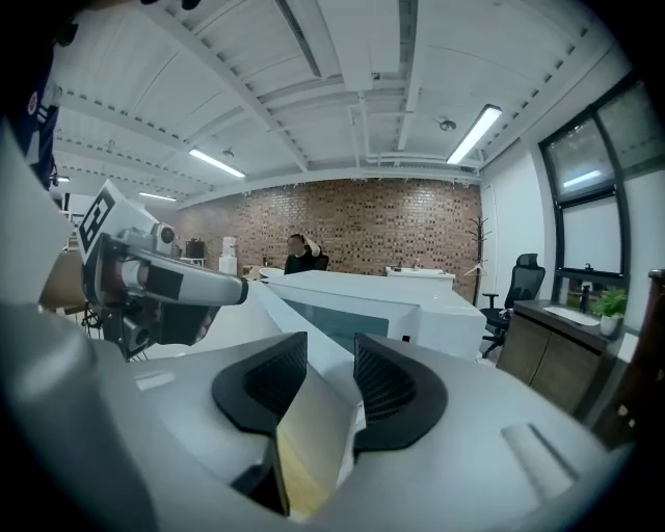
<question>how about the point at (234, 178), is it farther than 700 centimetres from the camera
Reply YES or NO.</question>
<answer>NO</answer>
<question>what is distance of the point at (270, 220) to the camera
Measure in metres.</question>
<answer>Approx. 3.341 metres</answer>
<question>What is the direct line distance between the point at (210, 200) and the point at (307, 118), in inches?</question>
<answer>Approx. 151.8 inches</answer>
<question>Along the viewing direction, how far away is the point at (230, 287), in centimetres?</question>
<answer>Approx. 11.0 centimetres</answer>
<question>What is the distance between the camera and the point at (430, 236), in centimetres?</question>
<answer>Approx. 256.1 centimetres</answer>
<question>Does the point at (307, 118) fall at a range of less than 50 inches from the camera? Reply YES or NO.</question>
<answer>NO</answer>
